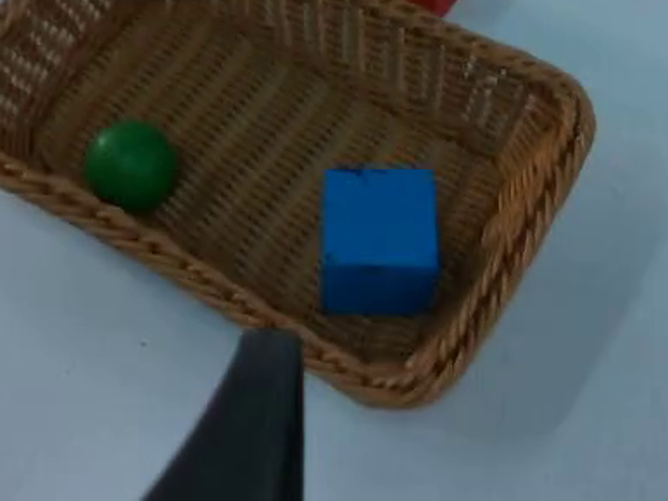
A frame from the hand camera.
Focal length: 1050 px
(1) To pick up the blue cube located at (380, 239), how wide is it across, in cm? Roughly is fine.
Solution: It's about 5cm across.
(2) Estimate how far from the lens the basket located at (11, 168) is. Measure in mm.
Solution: 488mm, roughly.
